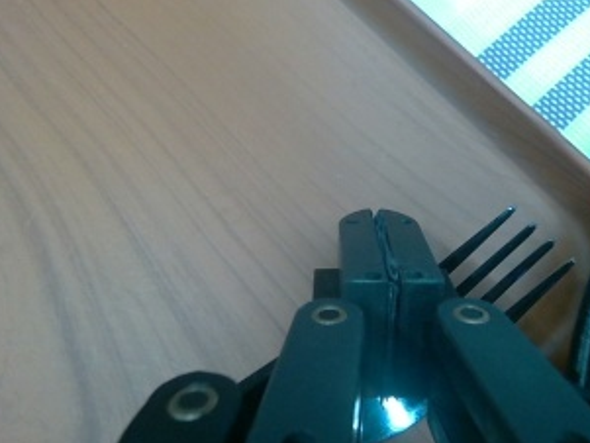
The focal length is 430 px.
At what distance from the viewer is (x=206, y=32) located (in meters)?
0.137

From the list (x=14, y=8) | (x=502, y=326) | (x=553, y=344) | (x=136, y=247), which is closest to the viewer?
(x=502, y=326)

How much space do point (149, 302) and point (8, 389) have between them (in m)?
0.041

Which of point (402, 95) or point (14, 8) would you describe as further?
point (14, 8)

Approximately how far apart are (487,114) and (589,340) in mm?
65

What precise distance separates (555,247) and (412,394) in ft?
0.200

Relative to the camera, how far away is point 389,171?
0.391ft

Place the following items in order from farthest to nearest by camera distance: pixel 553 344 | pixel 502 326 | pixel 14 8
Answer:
1. pixel 14 8
2. pixel 553 344
3. pixel 502 326

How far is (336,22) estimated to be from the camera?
0.435 ft

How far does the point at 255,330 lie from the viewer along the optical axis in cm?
11.3

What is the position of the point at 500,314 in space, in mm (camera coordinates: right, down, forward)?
(35, 16, 68)

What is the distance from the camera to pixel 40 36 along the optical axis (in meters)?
0.145

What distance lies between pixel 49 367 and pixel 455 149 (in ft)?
0.407

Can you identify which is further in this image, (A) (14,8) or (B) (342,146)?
(A) (14,8)

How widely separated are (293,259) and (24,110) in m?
0.096

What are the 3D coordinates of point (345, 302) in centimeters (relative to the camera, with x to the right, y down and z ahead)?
(0.9, 1.4, 7.4)

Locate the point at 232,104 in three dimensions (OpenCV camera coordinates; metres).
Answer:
(-0.018, -0.035, 0.130)

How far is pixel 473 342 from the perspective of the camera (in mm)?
62

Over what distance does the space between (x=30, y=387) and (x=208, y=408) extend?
0.085 metres

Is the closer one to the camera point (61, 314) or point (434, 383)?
point (434, 383)

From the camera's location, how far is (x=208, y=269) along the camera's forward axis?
11.9cm

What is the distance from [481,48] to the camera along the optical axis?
12.7cm

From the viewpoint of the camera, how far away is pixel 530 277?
10.7 cm
